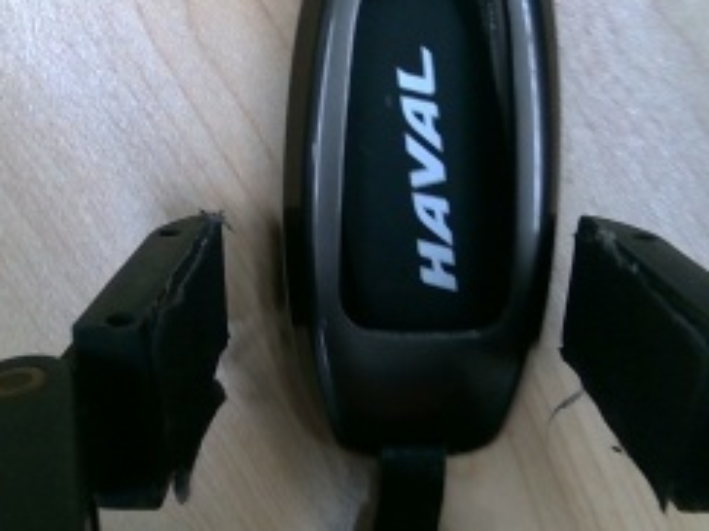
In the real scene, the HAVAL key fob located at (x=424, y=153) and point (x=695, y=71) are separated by 52 mm, point to point.
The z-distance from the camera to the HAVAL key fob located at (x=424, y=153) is 95 mm.
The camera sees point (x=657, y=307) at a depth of 75 mm.
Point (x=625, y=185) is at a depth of 112 mm.
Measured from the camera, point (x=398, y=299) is 98 mm away.
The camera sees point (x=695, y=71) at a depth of 107 mm.
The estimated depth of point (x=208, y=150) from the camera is 107 mm.
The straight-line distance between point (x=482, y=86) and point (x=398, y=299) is 34 mm.
